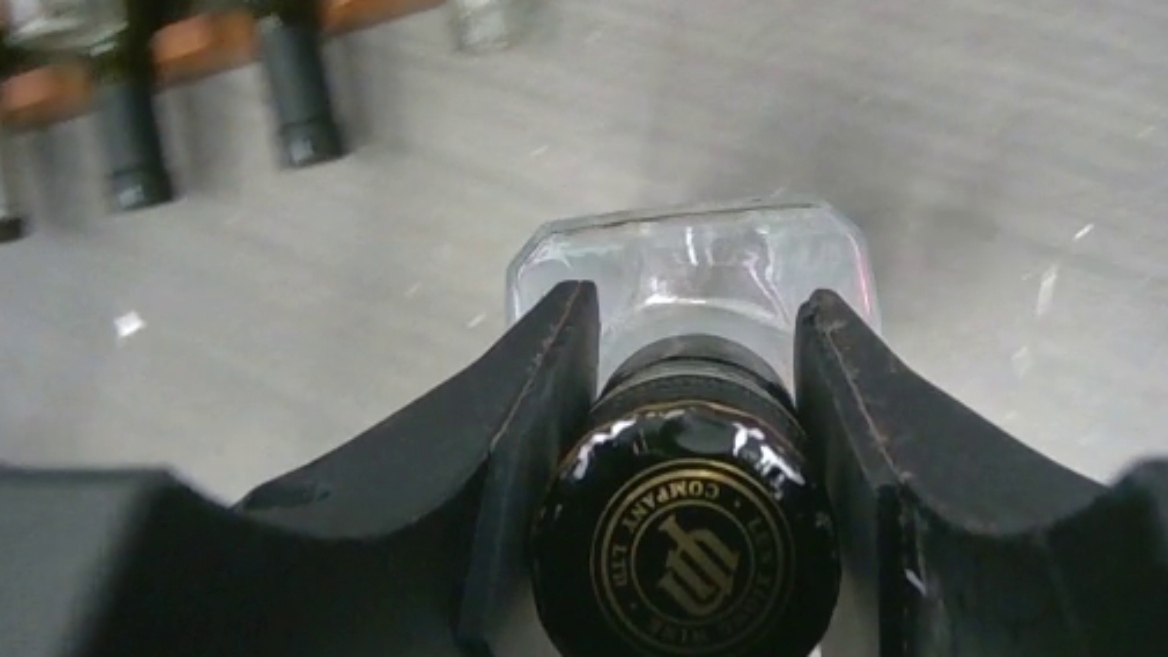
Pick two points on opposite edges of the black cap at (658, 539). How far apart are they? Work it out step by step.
Real size ~ 2.8 cm
Edge pixels: (534, 582), (816, 485)
Size in the image = sqrt((816 - 534)**2 + (582 - 485)**2) = 298 px
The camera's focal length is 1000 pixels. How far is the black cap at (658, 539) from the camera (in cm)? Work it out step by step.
Distance = focal length * real size / size in the image = 1000 * 2.8 / 298 = 9.4 cm
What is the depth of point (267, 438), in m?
0.466
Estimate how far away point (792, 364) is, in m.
0.136
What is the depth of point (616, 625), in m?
0.093
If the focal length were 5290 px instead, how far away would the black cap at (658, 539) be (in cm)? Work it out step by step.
Distance = focal length * real size / size in the image = 5290 * 2.8 / 298 = 49.7 cm
